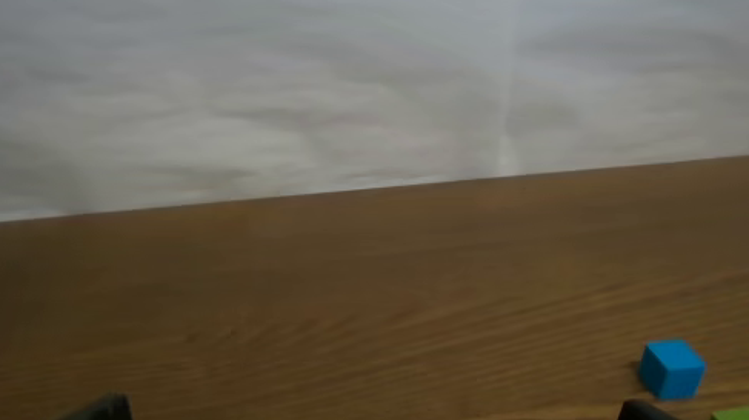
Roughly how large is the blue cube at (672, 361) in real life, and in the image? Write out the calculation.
Physical size ≈ 3.8 cm
Opposite edges: (672, 340), (672, 399)
Apparent size = 399 − 340 = 59 px
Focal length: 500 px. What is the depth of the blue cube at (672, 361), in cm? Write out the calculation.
Distance = focal length × physical size ÷ apparent size = 500 × 3.8 ÷ 59 = 32.2 cm
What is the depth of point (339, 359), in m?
0.37
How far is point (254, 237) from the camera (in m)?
0.55
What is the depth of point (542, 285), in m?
0.45
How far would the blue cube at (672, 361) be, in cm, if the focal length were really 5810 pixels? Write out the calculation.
Distance = focal length × physical size ÷ apparent size = 5810 × 3.8 ÷ 59 = 374.2 cm
